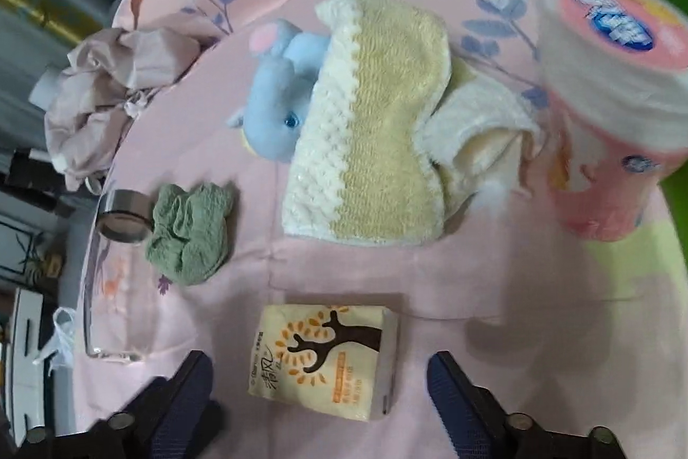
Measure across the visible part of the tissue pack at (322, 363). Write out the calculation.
True span ~ 5.1 cm
Edges: (319, 412), (327, 305)
Apparent span = sqrt((327 - 319)**2 + (412 - 305)**2) = 107 px
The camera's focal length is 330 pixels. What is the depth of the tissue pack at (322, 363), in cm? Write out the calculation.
Depth = focal length * true span / apparent span = 330 * 5.1 / 107 = 15.7 cm
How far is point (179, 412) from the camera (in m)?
0.083
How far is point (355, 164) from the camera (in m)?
0.154
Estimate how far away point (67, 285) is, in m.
1.548
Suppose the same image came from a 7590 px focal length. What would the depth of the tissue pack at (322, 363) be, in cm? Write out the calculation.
Depth = focal length * true span / apparent span = 7590 * 5.1 / 107 = 361.8 cm
